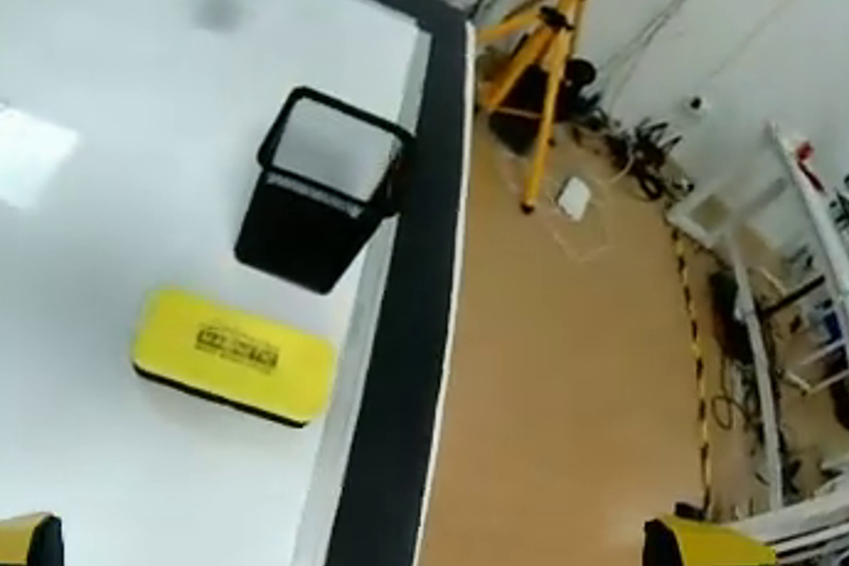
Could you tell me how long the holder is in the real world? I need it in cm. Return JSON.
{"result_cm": 11.8}
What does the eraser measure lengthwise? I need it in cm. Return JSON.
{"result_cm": 11.4}
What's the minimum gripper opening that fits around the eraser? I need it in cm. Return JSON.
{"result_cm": 5.1}
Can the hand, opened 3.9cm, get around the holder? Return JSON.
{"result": false}
